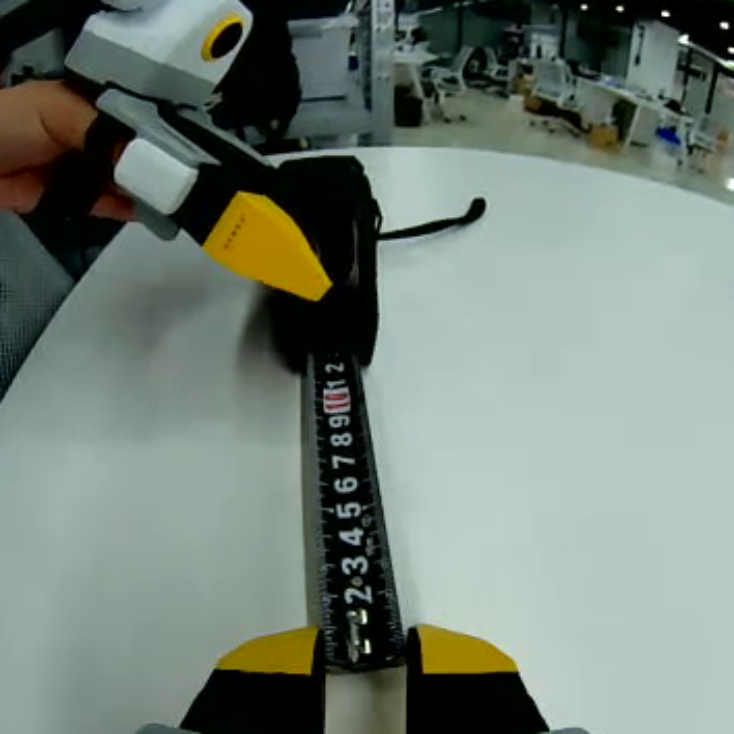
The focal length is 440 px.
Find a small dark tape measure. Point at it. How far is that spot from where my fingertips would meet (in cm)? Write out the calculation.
Where the fingertips would meet: pixel (382, 610), depth ~ 12.5 cm
Small dark tape measure: pixel (347, 523), depth ~ 13.0 cm
Forward = object depth - fingertip depth = 13.0 - 12.5 = 0.5 cm
Right of the fingertips ~ -1.1 cm
Down from the fingertips ~ -2.7 cm
Straight-line distance = sqrt(forward**2 + right**2 + down**2) = sqrt(0.5**2 + (-1.1)**2 + (-2.7)**2) = 3.0 cm
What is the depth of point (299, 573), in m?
0.140
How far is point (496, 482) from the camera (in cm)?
16.3
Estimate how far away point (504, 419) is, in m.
0.183
